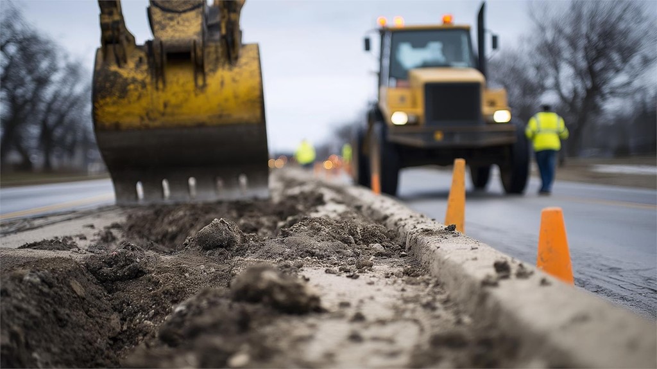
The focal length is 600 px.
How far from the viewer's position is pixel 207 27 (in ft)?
25.7

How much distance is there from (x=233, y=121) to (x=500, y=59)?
41.1m

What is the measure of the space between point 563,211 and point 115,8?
6492 mm

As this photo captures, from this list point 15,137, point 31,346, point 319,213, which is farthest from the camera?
point 15,137

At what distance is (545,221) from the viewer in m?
3.37

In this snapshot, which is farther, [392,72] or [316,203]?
[392,72]

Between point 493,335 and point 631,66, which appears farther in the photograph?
point 631,66

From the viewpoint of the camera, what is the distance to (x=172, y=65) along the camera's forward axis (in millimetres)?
7180

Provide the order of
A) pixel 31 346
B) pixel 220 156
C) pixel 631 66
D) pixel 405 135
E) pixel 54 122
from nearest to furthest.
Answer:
pixel 31 346 → pixel 220 156 → pixel 405 135 → pixel 631 66 → pixel 54 122

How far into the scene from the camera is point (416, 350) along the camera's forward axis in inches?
81.4

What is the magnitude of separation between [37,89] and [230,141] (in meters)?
32.0

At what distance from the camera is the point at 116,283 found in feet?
11.6

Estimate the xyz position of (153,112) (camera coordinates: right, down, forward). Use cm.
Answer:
(-207, -85, 709)

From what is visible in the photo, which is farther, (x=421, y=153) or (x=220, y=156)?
(x=421, y=153)

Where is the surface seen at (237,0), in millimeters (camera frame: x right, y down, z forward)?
(-1109, -2246, 7312)

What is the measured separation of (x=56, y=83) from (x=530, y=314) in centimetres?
4430

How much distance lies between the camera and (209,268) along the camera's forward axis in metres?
3.77

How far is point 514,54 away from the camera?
42.4m

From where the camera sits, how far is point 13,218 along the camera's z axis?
25.5 ft

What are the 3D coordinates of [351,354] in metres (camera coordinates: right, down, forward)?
(0.08, 0.59, 2.07)

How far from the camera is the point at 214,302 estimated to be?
258 cm

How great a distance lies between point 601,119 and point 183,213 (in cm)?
4019

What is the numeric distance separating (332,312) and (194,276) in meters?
1.37
